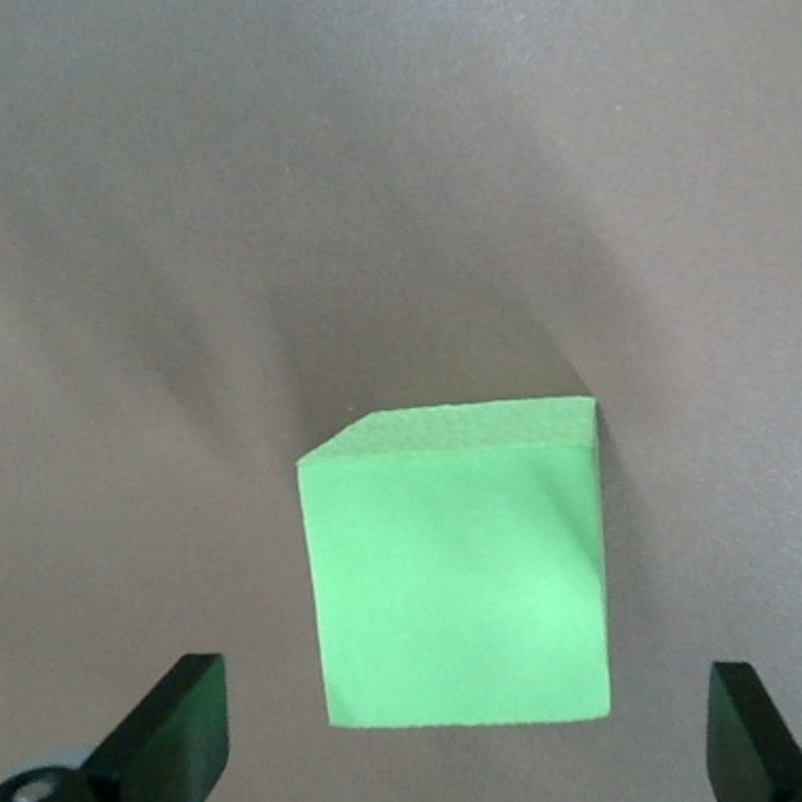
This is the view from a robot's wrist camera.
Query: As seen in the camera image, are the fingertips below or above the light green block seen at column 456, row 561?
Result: below
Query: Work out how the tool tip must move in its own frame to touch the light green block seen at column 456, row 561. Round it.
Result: left by 0 centimeters, then up by 3 centimeters, then forward by 0 centimeters
